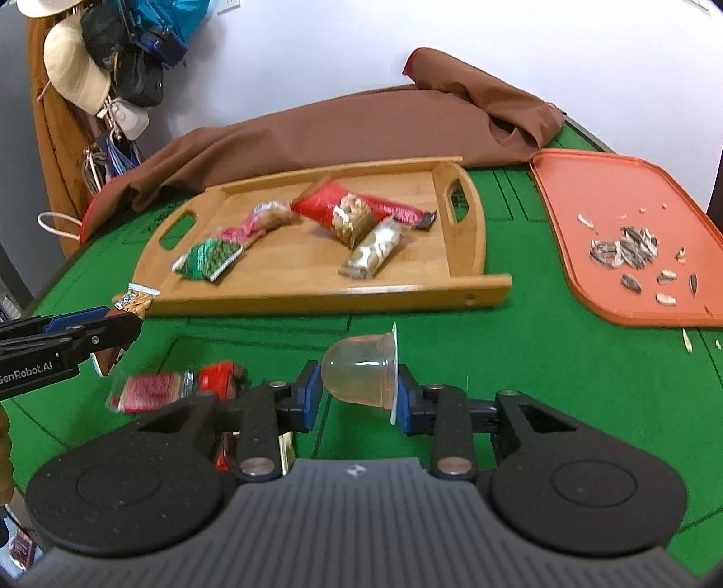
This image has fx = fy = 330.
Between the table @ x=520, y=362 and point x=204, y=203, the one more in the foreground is the table @ x=520, y=362.
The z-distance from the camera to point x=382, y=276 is twenty-eight centimetres.
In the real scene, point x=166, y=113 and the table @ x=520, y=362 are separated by one hundred thirty-three centimetres, point to point.
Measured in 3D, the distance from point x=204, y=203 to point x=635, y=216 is fifty-six centimetres.
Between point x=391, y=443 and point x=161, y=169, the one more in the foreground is point x=391, y=443.
